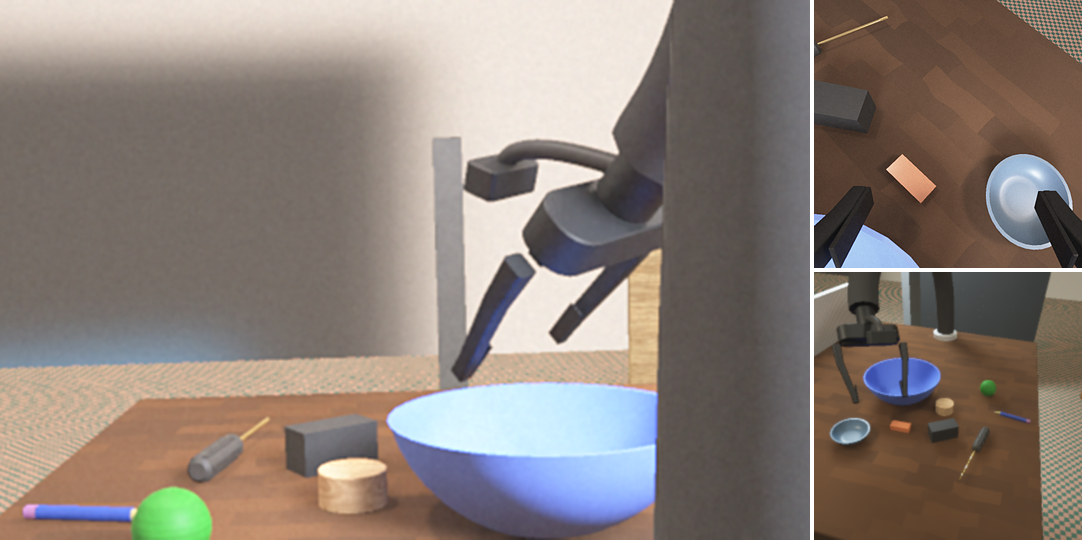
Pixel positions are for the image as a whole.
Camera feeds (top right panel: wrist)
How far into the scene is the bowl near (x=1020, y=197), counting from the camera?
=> Close to 0.186 m.
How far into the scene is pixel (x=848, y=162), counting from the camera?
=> Close to 0.186 m.
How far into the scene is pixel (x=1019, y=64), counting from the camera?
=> Close to 0.246 m.
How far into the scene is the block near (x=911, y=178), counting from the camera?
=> Close to 0.175 m.
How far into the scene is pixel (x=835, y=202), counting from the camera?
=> Close to 0.174 m.
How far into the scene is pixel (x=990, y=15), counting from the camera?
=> Close to 0.271 m.
